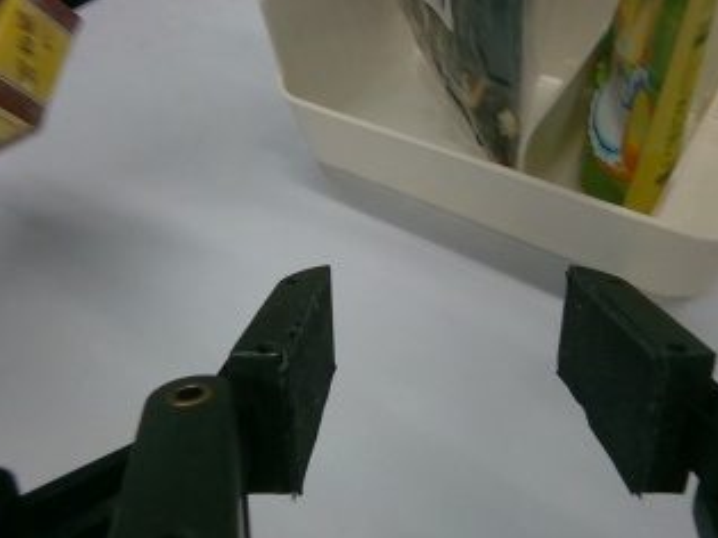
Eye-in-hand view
- closest to lens, point [340, 354] or point [363, 194]: point [340, 354]
- distance point [363, 194] to the green-and-yellow packet at [641, 101]: 5.6 inches
- point [354, 142] depth value: 9.2 inches
- the green-and-yellow packet at [641, 101] depth (from camera): 6.1 inches
